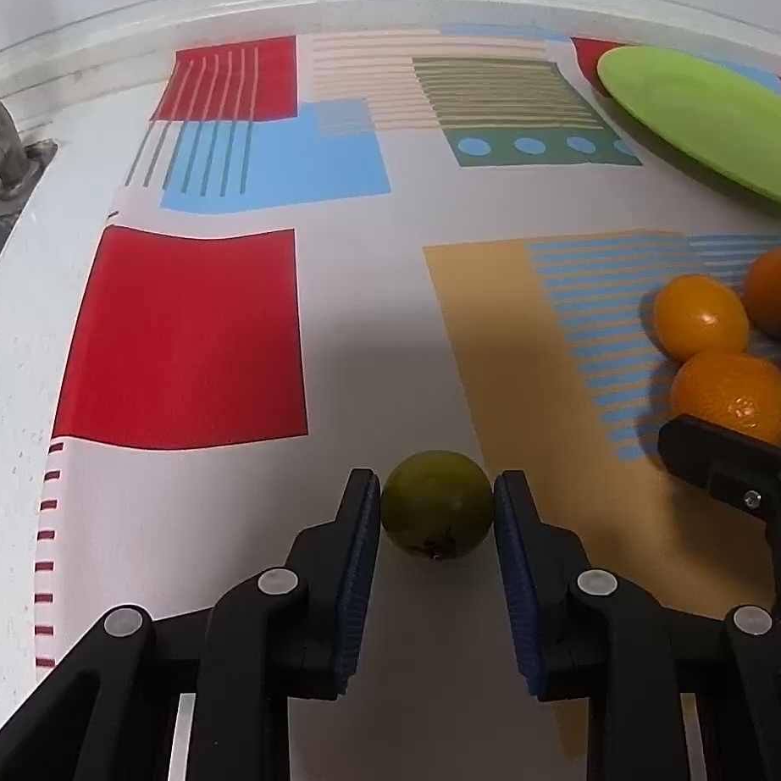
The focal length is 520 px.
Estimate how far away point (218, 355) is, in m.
0.160
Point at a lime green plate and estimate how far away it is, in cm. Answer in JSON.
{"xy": [731, 124], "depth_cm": 30.3}
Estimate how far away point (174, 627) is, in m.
0.068
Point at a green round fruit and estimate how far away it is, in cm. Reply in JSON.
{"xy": [434, 498], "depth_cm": 11.0}
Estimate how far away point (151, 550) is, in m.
0.119
